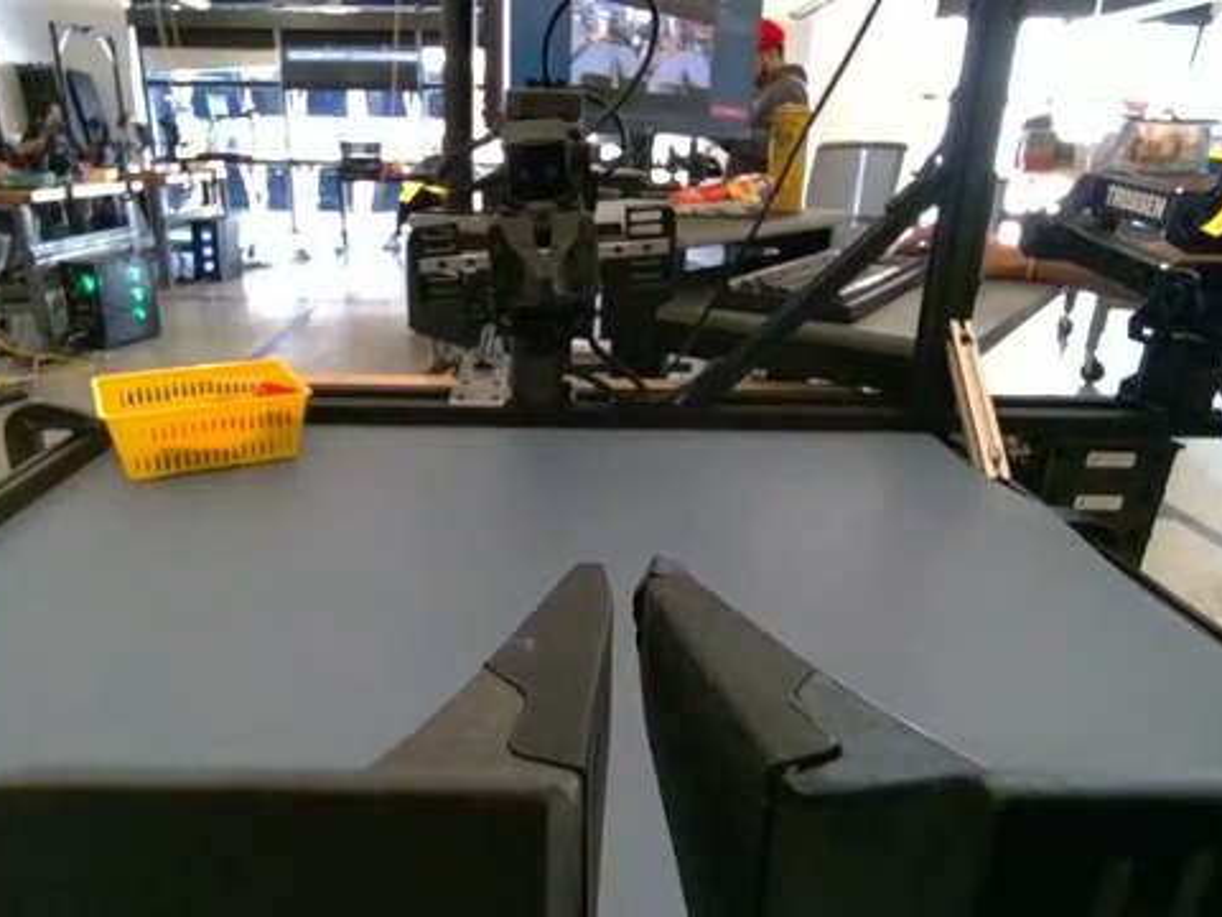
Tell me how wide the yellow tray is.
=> About 13.9 centimetres
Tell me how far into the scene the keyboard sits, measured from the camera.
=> About 90.6 centimetres
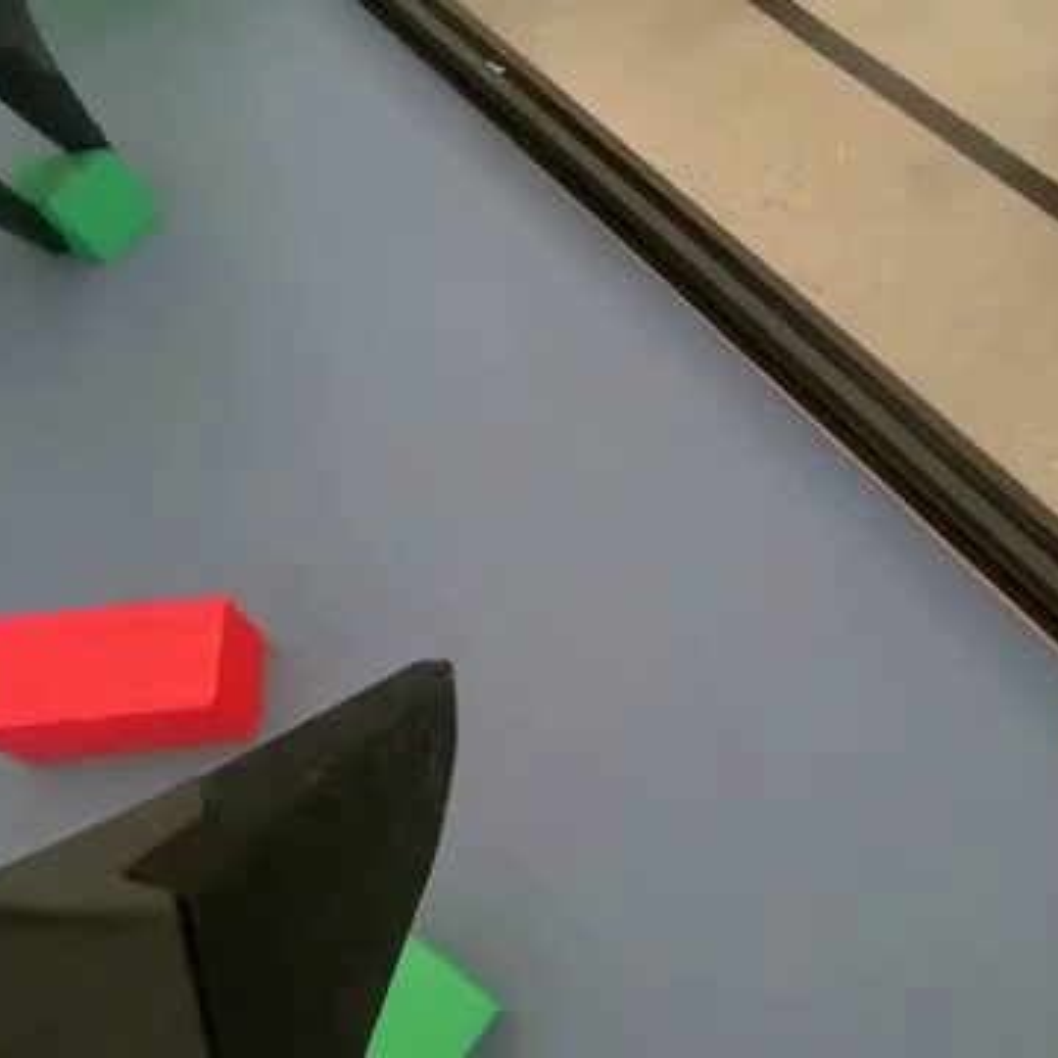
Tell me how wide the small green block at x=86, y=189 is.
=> About 4.3 centimetres
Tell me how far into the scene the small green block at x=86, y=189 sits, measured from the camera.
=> About 32.3 centimetres
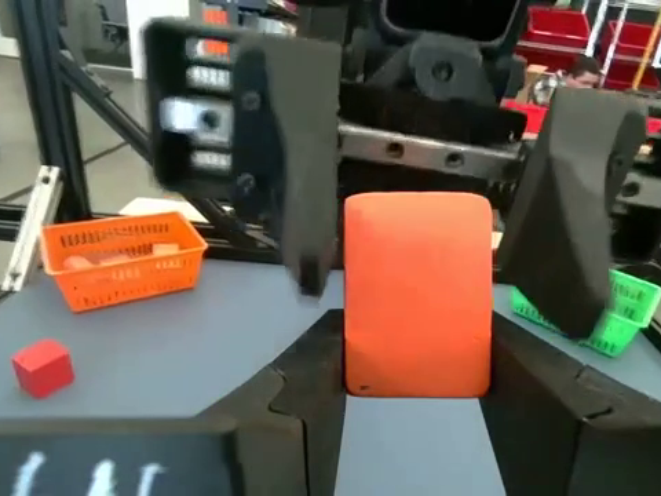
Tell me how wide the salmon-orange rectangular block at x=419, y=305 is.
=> About 2.9 centimetres
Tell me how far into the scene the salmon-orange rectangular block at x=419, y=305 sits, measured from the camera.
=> About 9.1 centimetres
